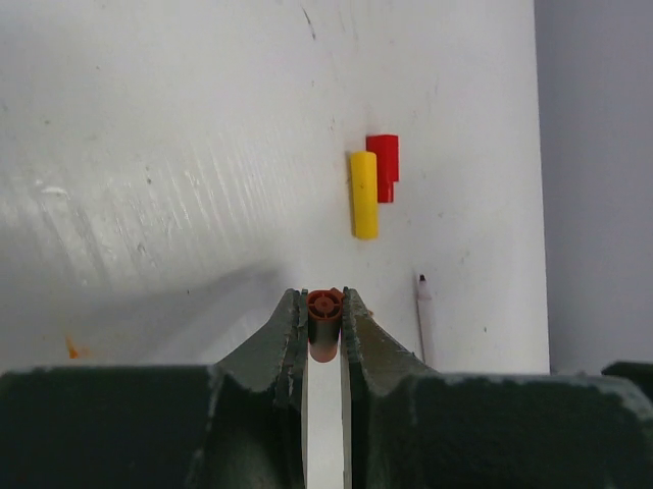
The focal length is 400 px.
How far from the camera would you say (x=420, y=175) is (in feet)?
0.776

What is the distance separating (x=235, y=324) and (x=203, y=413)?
0.390 feet

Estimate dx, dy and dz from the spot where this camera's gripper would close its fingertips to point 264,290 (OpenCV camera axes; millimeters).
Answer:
(-25, -1, 11)

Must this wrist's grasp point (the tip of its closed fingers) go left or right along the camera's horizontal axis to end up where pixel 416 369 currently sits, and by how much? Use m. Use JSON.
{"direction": "right", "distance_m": 0.017}

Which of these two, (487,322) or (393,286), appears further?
(487,322)

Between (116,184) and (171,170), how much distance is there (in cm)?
1.8

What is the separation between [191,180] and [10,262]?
0.181 feet

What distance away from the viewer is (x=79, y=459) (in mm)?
30

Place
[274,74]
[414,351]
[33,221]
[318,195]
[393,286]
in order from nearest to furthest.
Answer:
[33,221]
[274,74]
[318,195]
[393,286]
[414,351]

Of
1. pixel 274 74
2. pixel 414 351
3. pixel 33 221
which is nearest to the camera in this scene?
pixel 33 221

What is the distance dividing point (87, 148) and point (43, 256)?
32 mm

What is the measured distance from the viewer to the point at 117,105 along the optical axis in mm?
116

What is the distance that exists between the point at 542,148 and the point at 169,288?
41.2 centimetres

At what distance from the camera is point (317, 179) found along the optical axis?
176 mm

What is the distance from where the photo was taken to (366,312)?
116 millimetres

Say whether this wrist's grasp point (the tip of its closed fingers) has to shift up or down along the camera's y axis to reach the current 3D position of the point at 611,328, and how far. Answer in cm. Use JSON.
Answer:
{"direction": "down", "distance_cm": 7.3}

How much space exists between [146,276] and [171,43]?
7.5 centimetres

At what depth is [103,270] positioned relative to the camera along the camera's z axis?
0.117m

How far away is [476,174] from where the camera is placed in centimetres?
29.1

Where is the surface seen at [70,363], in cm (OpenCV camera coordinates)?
(-7.3, 3.3, 11.2)

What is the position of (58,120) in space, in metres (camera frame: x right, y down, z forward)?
(-0.072, -0.034, 0.106)

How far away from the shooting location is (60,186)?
10.7 centimetres

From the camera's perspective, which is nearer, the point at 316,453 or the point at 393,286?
the point at 316,453

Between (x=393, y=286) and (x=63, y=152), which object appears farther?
(x=393, y=286)

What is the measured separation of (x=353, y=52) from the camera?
0.187m

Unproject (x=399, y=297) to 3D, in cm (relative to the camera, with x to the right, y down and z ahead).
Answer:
(4.2, 2.8, 23.0)

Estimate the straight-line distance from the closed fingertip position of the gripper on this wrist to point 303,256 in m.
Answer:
0.030
